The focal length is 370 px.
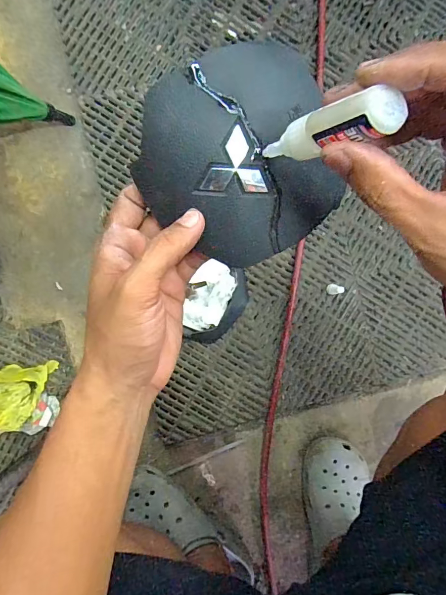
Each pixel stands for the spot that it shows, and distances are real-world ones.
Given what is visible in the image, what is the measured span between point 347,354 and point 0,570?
1.936 ft

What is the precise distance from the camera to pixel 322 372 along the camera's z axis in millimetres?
675

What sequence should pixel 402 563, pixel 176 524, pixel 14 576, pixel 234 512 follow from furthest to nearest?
1. pixel 234 512
2. pixel 176 524
3. pixel 402 563
4. pixel 14 576

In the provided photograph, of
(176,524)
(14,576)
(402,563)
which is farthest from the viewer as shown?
(176,524)

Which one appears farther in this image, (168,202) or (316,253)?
(316,253)

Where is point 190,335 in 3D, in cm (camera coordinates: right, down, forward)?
(-5.2, 6.1, 59.0)

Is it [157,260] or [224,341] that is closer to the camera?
[157,260]

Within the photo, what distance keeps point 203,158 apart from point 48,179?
0.52m

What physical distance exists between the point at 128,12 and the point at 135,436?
69.4 centimetres

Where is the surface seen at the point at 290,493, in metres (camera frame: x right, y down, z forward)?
(0.124, 0.360, 0.685)

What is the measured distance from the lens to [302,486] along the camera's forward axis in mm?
683

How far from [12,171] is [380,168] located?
654 millimetres

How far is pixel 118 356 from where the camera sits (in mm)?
224

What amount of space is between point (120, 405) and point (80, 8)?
0.69 m

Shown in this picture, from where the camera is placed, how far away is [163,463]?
2.133 ft

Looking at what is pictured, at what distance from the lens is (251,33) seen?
25.52 inches

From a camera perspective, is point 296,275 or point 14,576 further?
point 296,275

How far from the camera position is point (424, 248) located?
0.18 m

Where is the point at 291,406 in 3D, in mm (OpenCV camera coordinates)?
(124, 196, 673)

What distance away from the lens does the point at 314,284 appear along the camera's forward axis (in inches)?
26.36

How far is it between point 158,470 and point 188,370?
0.581 ft

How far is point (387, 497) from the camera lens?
40.9cm

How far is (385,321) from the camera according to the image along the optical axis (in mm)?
680
